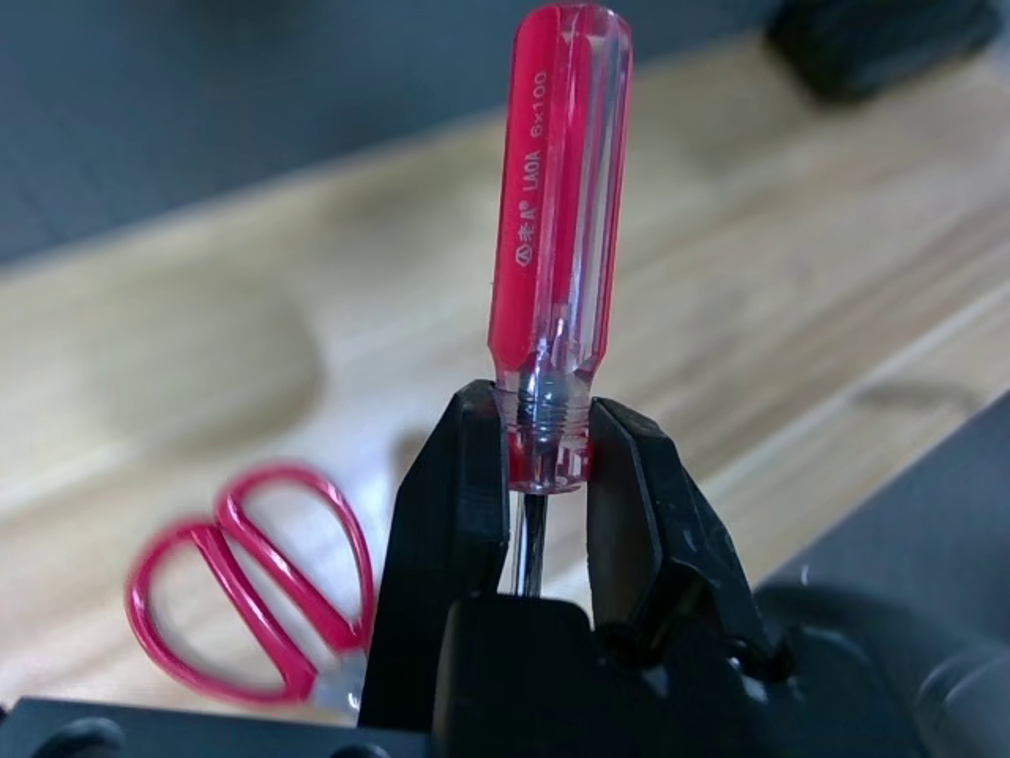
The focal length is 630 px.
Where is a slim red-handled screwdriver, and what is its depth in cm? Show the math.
Position in the image: (554, 206)
Endpoints: (494, 293), (608, 303)
Apparent size = √((608 - 494)² + (303 - 293)²) = 114 px
True size ≈ 2.2 cm
Depth = focal length · true size / apparent size = 630 · 2.2 / 114 = 12.2 cm
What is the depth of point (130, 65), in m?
0.212
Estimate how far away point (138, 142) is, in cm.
23.7
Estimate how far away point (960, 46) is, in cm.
44.0
